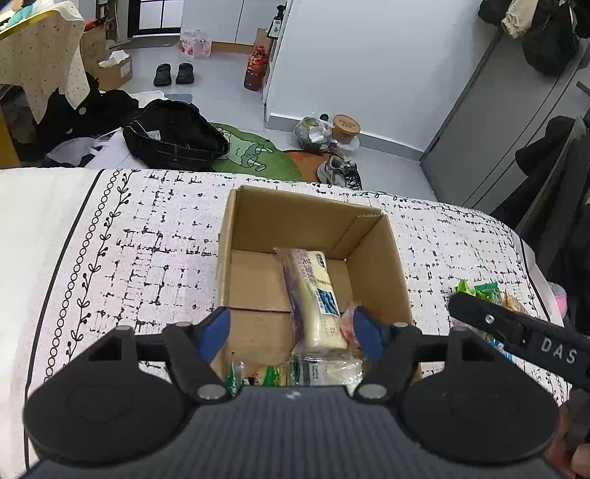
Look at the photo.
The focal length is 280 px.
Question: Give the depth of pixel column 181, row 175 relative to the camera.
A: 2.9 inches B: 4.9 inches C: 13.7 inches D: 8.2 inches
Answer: C

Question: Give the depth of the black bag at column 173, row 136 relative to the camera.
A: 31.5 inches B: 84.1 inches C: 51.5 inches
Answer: A

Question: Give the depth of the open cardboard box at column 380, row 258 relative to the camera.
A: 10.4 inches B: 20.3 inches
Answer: A

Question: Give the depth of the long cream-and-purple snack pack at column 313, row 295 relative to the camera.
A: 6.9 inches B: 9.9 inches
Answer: B

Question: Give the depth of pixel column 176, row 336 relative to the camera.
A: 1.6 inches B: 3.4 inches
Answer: B

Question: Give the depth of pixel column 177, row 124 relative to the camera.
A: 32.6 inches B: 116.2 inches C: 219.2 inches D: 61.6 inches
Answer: A

